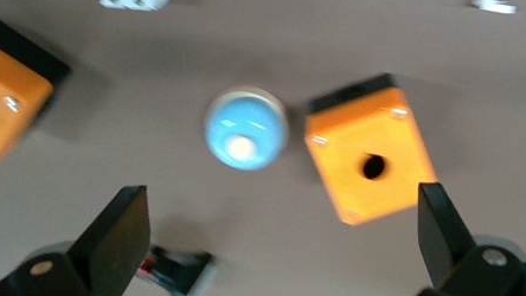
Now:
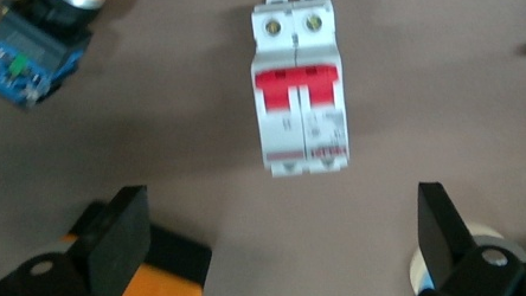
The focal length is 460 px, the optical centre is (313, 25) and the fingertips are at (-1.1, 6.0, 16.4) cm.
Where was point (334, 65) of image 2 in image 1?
out of view
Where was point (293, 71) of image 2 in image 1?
out of view
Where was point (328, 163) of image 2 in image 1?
[139, 2]
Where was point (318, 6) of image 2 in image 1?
out of view
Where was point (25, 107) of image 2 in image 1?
out of view
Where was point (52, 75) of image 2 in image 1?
out of view
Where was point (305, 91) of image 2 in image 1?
out of view
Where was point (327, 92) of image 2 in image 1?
out of view
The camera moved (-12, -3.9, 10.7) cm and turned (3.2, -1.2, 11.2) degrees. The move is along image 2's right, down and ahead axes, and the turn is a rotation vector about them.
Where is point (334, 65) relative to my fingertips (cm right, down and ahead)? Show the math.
In image 1: out of view, so can't triangulate
Estimated depth: about 18.0 cm
Right of the camera = (x - centre x) * depth / focal length = (334 - 313) * 18.0 / 460 = 0.8 cm
Down from the camera = (y - centre y) * depth / focal length = (65 - 25) * 18.0 / 460 = 1.6 cm
Offset = (right, down, depth) - fingertips = (0.8, 1.6, 18.0) - (-1.1, 6.0, 16.4) = (1.9, -4.4, 1.6) cm
Would the fingertips close on that exact spot? no
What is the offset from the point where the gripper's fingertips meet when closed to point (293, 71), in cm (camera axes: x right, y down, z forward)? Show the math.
In image 1: out of view, so can't triangulate
Estimated depth: about 17.8 cm
Right of the camera = (x - centre x) * depth / focal length = (293 - 313) * 17.8 / 460 = -0.8 cm
Down from the camera = (y - centre y) * depth / focal length = (71 - 25) * 17.8 / 460 = 1.8 cm
Offset = (right, down, depth) - fingertips = (-0.8, 1.8, 17.8) - (-1.1, 6.0, 16.4) = (0.3, -4.2, 1.4) cm
Would the fingertips close on that exact spot? no
